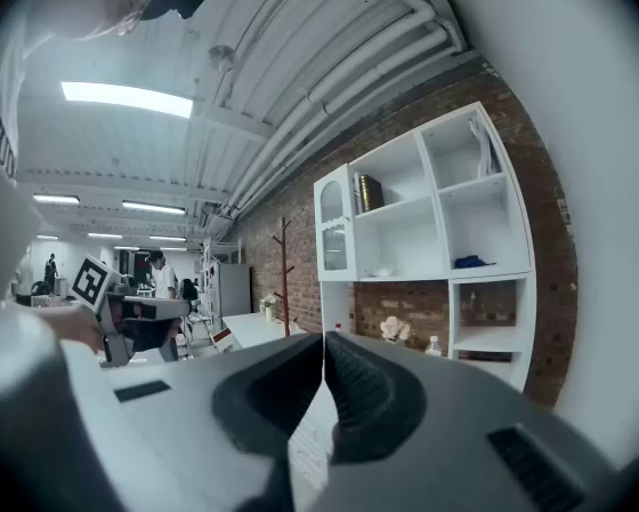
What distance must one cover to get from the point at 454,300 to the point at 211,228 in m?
4.92

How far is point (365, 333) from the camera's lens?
114.0cm

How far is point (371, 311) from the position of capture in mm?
1115

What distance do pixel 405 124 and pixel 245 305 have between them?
119.42 inches

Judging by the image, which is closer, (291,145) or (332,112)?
(332,112)

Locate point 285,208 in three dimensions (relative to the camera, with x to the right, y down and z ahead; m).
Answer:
(-0.413, -0.579, 2.040)

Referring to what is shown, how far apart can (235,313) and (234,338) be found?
0.85m

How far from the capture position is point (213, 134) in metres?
1.62

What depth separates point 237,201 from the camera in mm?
2813

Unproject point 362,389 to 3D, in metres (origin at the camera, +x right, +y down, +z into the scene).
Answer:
(0.020, 0.065, 0.071)

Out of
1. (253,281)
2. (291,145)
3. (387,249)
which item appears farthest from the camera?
(253,281)

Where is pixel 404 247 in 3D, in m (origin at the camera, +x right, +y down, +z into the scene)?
(0.467, -0.045, 0.888)

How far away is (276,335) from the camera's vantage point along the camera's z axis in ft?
4.91

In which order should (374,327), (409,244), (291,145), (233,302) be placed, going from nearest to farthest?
(409,244) < (374,327) < (291,145) < (233,302)

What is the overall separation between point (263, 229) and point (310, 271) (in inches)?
51.95

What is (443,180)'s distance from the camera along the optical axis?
718 mm

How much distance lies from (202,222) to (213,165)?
2.01 m

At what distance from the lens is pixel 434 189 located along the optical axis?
56.4 centimetres

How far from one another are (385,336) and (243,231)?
3266 millimetres

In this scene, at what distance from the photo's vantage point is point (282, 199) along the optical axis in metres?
2.12

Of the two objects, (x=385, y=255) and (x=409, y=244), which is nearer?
(x=409, y=244)

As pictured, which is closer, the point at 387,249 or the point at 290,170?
the point at 387,249

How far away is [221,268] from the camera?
8.170 feet
